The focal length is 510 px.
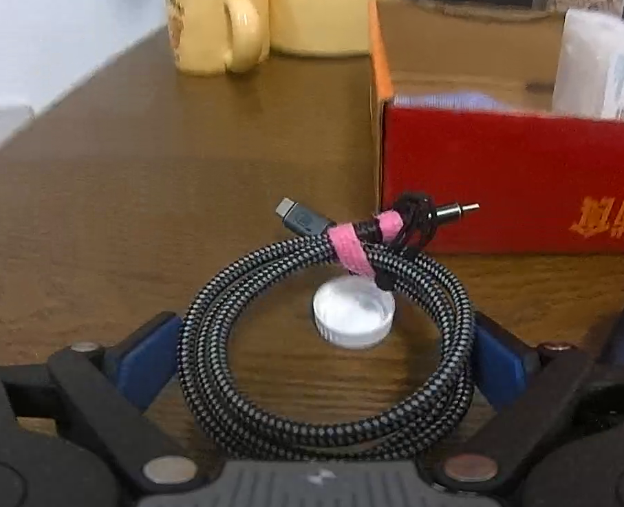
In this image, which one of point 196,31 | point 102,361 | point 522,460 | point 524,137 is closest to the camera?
point 522,460

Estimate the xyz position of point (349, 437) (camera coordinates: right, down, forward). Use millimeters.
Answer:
(9, 45, 119)

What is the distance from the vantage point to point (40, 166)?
12.28 inches

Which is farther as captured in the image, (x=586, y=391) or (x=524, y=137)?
(x=524, y=137)

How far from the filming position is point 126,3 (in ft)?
2.31

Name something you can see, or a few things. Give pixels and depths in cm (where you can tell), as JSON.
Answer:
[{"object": "red cardboard box", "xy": [601, 181], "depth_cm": 19.2}, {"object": "pink strap", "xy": [358, 247], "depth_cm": 16.8}, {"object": "coiled black-and-grey braided cable", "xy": [326, 340]}, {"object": "brown wooden table", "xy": [106, 215], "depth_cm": 26.5}, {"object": "white bottle cap", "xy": [351, 316], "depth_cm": 19.1}]

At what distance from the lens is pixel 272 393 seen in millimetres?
176

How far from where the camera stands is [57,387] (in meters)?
0.09

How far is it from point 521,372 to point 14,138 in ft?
1.27

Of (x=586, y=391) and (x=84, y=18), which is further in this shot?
(x=84, y=18)

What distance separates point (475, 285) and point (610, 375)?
12.7 centimetres

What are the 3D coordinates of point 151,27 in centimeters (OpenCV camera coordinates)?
(-25.6, -34.9, 72.4)

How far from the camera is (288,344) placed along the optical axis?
193 mm

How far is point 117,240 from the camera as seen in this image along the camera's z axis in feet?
0.81

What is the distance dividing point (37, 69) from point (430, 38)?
2.428ft

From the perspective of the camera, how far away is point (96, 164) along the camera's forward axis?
0.31 metres

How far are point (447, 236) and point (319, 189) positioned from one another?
3.34 inches

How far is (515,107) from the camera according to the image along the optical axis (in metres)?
0.36
